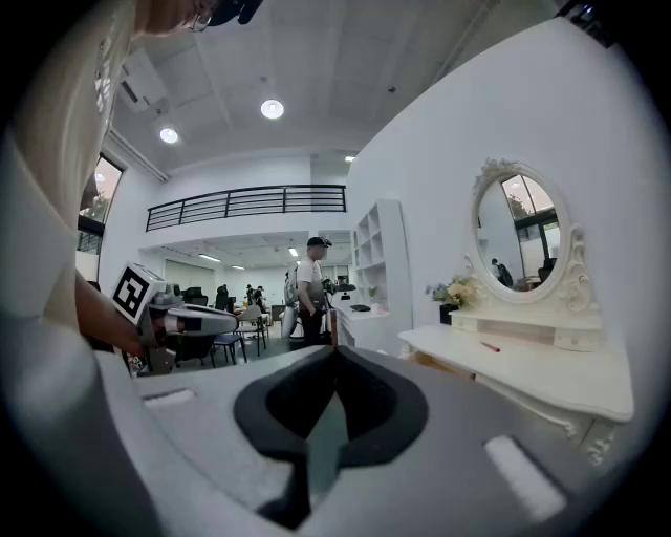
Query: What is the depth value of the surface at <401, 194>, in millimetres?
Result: 1567
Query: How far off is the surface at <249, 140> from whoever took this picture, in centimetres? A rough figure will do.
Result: 323
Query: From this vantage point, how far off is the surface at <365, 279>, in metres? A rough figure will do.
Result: 2.16
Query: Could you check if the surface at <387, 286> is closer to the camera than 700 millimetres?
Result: no
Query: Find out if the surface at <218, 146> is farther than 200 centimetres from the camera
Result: yes
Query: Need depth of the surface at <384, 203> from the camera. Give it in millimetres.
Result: 1589
